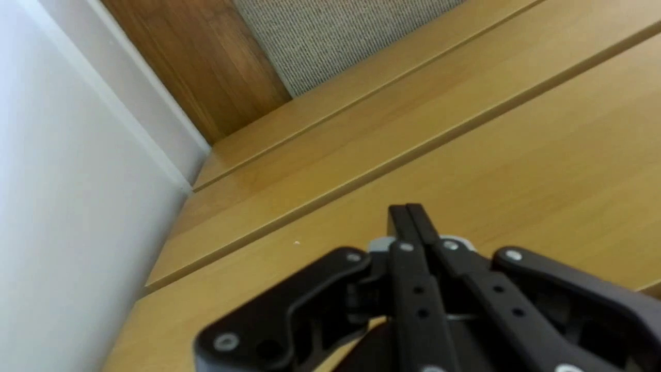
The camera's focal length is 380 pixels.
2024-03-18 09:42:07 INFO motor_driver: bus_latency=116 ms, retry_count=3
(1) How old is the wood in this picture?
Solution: The photo cannot show that.
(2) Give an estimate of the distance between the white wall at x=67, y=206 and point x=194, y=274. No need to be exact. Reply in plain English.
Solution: My estimate is 21 cm.
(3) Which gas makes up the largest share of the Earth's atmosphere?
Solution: Nitrogen makes up the largest share of the Earth's atmosphere.
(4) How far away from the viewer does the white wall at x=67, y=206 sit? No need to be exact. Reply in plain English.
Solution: Approximately 51 cm.
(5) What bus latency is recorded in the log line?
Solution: The recorded bus latency is 116 ms.
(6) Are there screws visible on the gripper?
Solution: Yes, several screws are visible on the gripper.
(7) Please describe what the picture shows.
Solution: The picture shows a black gripper above light wooden planks beside a pale, wall-like surface, with a darker wooden panel and a grey textured area beyond.
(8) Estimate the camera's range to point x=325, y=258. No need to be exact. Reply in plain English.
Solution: It's about 12 cm away.
